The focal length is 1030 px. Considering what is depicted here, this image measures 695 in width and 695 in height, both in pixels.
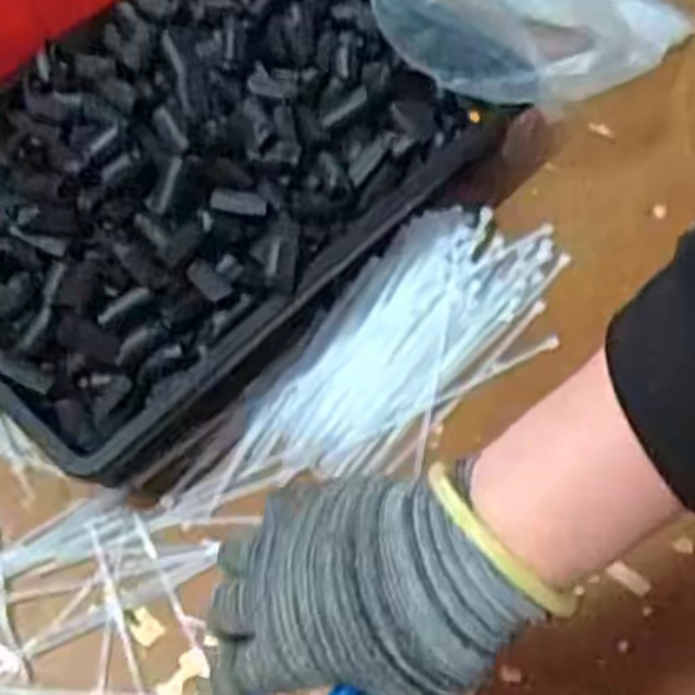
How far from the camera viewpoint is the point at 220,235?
1.865ft

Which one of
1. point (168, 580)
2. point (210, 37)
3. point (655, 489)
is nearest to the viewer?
point (655, 489)

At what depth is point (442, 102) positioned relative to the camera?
0.638 m

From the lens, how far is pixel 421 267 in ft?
2.040

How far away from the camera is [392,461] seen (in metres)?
0.577

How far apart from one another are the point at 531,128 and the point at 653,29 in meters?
0.128

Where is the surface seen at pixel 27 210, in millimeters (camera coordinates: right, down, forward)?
(-170, -73, 552)

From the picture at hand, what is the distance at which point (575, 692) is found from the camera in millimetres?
520

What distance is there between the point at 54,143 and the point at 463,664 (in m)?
0.371

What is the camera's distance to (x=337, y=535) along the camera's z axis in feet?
1.231

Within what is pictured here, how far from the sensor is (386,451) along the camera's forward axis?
0.578 m

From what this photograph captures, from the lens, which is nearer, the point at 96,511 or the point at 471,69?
the point at 96,511

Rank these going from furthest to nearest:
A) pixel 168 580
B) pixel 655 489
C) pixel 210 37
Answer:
pixel 210 37, pixel 168 580, pixel 655 489

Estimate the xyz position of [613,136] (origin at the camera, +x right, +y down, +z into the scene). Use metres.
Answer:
(0.177, -0.140, 0.690)

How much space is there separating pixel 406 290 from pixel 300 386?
87 millimetres

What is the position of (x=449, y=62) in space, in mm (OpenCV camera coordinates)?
(61, -169, 621)

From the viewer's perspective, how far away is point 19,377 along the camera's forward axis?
0.547 m

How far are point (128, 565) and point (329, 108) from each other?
28.5cm

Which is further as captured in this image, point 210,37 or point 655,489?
point 210,37

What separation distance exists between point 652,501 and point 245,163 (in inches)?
12.75

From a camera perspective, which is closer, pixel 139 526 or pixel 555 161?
pixel 139 526

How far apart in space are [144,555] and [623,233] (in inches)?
13.88

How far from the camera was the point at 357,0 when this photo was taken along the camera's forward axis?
657 mm
